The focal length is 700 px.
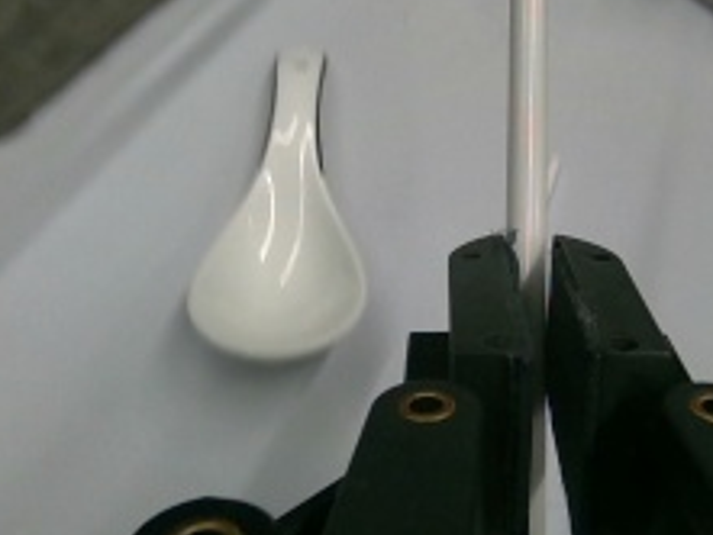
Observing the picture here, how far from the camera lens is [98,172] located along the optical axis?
22.5 cm

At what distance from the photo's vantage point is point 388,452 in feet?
0.212

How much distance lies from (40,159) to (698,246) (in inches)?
8.03

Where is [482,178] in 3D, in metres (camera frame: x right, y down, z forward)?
(0.041, -0.029, 0.223)

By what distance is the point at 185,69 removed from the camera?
10.04 inches

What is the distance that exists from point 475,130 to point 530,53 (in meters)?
0.117

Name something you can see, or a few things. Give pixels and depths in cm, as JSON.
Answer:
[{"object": "white ceramic spoon", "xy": [282, 249], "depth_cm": 20.3}, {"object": "thin white chopstick", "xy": [527, 59], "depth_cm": 12.0}]

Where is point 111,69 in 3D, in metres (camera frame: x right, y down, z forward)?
(-0.082, -0.068, 0.254)

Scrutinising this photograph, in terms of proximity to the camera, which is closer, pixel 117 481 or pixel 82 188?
pixel 117 481

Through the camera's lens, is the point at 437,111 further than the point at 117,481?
Yes

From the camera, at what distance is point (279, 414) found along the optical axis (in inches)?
6.96

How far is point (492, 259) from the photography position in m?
0.097

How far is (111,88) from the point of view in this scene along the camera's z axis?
0.248 metres

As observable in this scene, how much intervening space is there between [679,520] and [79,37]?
233 mm

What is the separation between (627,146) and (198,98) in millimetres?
148

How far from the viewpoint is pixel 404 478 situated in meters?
0.061

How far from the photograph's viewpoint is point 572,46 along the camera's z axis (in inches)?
10.45

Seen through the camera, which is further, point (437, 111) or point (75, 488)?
point (437, 111)
